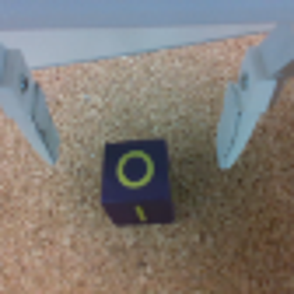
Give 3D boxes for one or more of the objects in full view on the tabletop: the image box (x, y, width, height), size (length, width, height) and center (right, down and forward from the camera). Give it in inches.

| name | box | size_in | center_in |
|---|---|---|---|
| dark purple cube | [102, 140, 73, 84] | [1.4, 1.4, 1.4] | [-0.1, 0.8, 8.0] |

